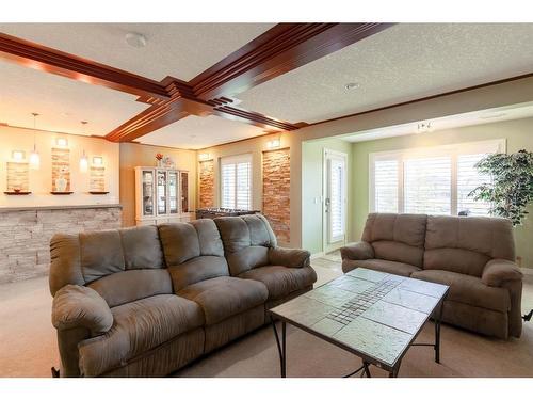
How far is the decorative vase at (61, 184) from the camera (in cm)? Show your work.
Edge pixels: (61, 175), (61, 192)
True size ≈ 32.7 cm
Size in pixels = 192 − 175 = 17 px
Focal length ≈ 260 px
Depth = focal length × true size / size in pixels = 260 × 32.7 / 17 = 500.1 cm
